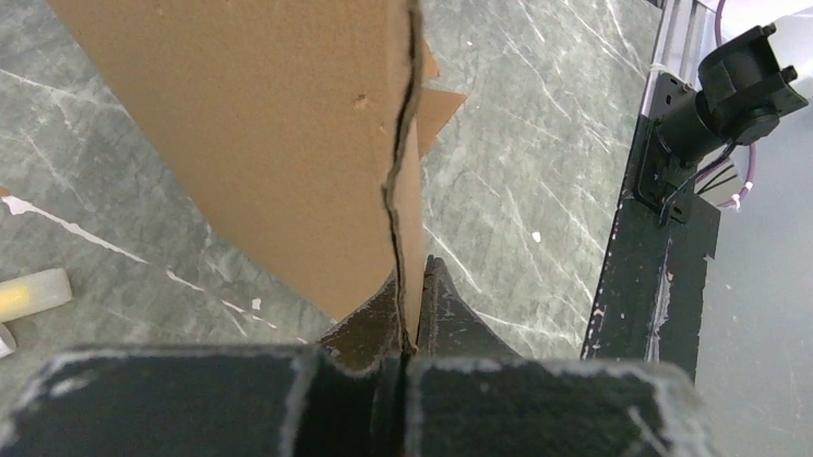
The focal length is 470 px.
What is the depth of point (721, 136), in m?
0.47
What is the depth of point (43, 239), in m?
0.30
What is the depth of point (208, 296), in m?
0.32
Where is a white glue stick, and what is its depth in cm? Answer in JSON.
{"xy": [33, 293], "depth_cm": 27.8}
